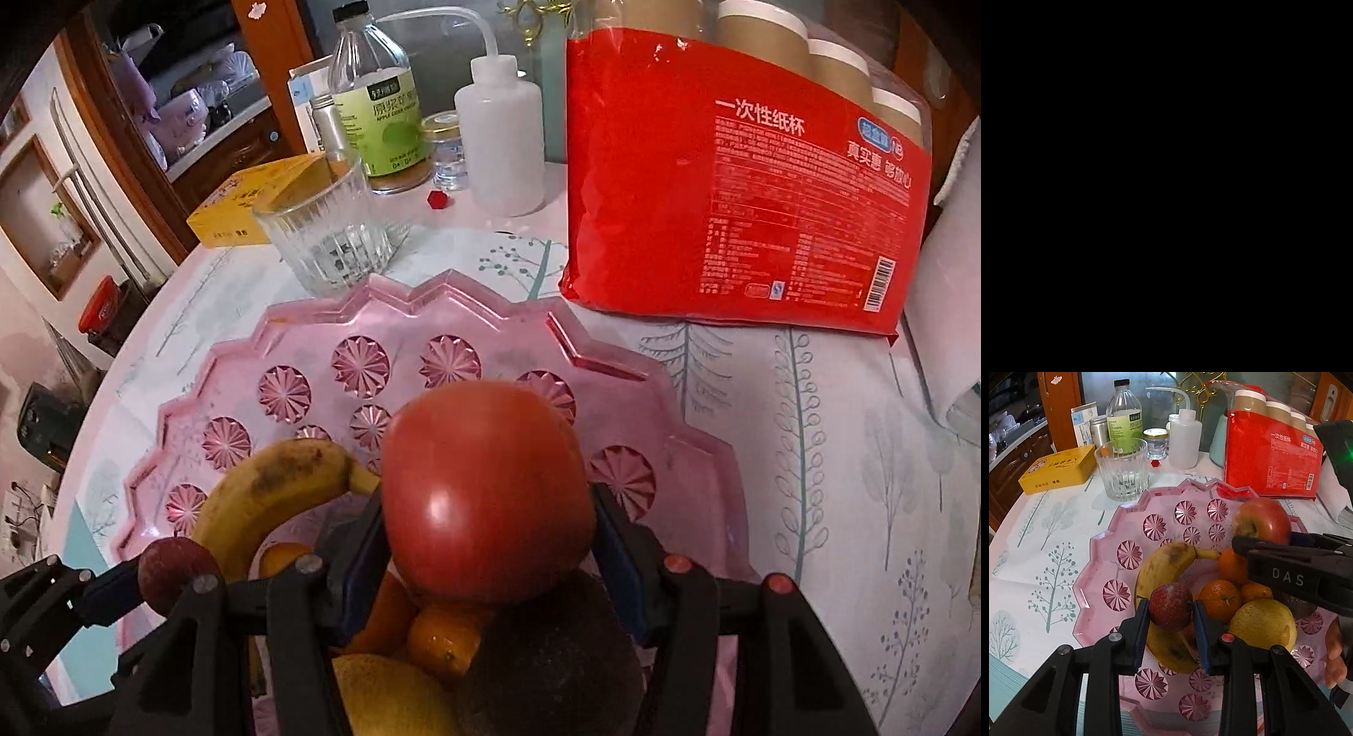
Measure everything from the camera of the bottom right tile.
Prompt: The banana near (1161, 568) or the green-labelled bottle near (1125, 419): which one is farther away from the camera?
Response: The green-labelled bottle

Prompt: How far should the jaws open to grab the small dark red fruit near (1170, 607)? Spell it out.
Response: Twenty-eight millimetres

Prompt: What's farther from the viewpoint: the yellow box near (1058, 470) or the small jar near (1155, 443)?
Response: The small jar

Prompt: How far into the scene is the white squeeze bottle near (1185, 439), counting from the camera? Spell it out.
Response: Two hundred sixty-six millimetres

